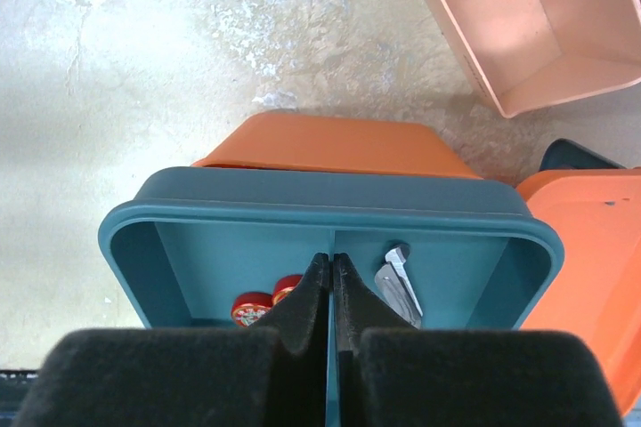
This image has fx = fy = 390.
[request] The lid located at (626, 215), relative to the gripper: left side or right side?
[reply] right
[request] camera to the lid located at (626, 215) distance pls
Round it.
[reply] 24cm
